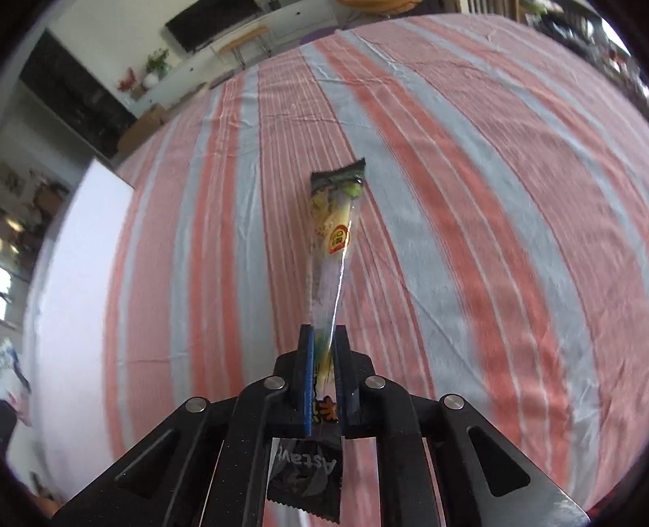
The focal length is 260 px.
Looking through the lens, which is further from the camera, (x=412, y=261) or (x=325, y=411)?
(x=412, y=261)

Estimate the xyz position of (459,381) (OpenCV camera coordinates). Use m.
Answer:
(0.071, 0.061, 0.110)

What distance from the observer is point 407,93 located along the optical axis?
0.205 m

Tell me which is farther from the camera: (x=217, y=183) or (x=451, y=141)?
(x=217, y=183)

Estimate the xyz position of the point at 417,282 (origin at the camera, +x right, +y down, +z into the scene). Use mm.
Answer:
(53, 11, 139)

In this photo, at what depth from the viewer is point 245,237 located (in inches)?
7.74

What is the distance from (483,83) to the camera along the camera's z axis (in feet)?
0.597

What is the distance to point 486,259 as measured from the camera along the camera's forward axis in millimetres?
129

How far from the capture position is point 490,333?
4.46 inches

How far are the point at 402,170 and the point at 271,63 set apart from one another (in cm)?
38.6

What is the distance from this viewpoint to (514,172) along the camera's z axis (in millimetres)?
140

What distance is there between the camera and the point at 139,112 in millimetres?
1958

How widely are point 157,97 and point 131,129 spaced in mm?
460

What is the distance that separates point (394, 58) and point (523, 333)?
0.335 metres

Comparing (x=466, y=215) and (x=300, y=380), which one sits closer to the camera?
(x=300, y=380)

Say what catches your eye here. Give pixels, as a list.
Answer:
- long clear snack stick pack (335, 241)

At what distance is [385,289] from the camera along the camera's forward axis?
144 mm

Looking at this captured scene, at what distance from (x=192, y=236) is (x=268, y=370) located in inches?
5.98
